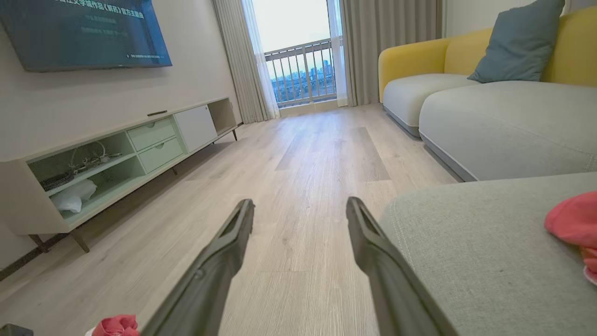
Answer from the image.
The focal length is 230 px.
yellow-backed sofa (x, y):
(490, 108)
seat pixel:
(467, 251)
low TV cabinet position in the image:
(117, 153)
